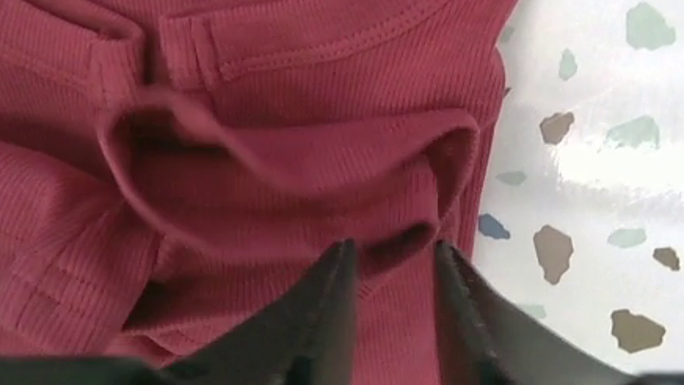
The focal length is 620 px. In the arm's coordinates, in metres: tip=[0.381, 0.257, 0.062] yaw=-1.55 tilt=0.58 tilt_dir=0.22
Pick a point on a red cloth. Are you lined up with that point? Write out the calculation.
Red cloth: pixel (192, 30)
Spot straight below the gripper: (402, 226)
Error right in the image: about -0.060 m
Error up in the image: about 0.051 m
Image right, in the arm's axes = (cos(yaw), sin(yaw)) = (cos(-1.55), sin(-1.55)) = (0.021, -1.000)
Image up, in the arm's axes = (-sin(yaw), cos(yaw)) = (1.000, 0.021)
Move = error right * image right + error up * image up = -0.060 * (0.021, -1.000) + 0.051 * (1.000, 0.021) = (0.050, 0.061) m
New position = tip + move = (0.381, 0.257) + (0.050, 0.061) = (0.431, 0.318) m
Distance to move = sqrt(0.050^2 + 0.061^2) = 0.079 m
Lined up (within 0.02 m)? 0.079 >= 0.02, so no
